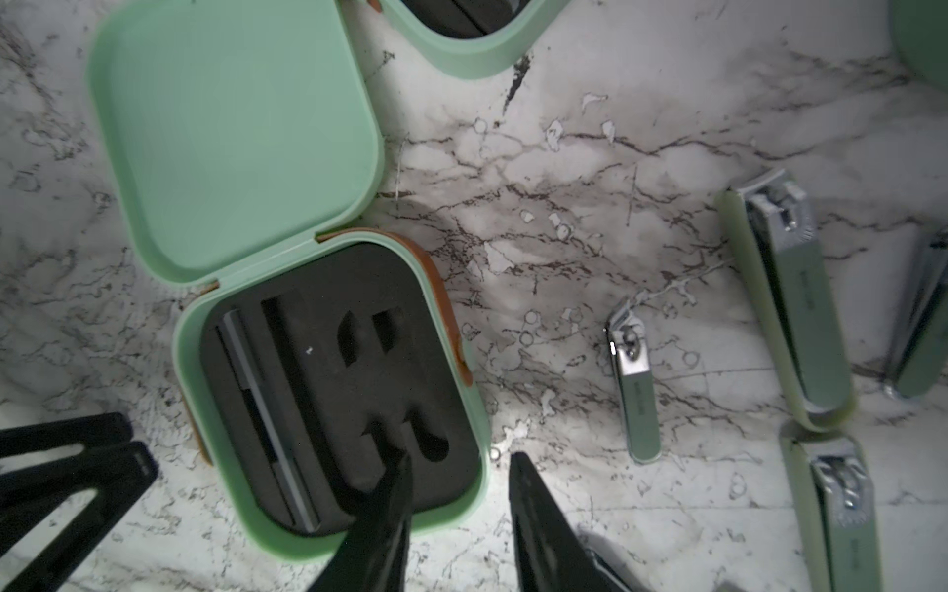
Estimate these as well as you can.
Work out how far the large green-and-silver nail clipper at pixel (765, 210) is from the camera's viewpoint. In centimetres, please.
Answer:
About 11 centimetres.
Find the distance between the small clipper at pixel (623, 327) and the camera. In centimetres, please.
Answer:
Estimated at 12 centimetres.
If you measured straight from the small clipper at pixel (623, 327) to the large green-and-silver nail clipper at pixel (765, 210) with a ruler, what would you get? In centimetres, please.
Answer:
Roughly 5 centimetres.
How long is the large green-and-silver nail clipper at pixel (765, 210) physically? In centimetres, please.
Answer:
9 centimetres, roughly.
